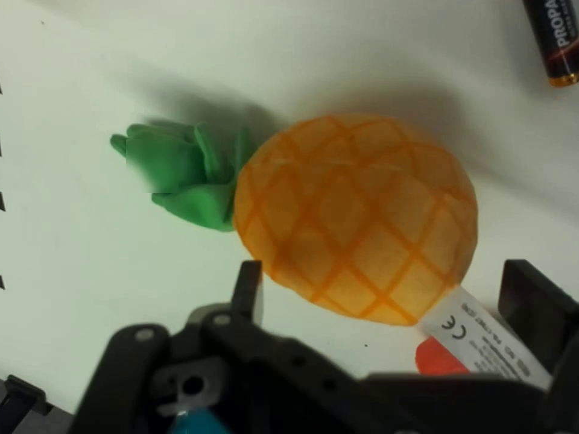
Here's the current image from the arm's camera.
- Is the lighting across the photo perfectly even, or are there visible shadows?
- Visible soft shadows
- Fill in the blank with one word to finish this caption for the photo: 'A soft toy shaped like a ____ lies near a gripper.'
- Pineapple
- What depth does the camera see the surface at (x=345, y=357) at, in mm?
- ~310 millimeters
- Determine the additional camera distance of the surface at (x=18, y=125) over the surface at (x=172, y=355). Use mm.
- ~162 millimeters
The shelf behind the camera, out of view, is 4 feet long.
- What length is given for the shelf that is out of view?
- The shelf is 4 feet long.
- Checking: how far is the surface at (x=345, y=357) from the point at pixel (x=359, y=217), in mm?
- ~193 millimeters
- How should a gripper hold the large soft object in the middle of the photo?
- Gently, around its rounded body
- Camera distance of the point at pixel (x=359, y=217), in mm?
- ~145 millimeters
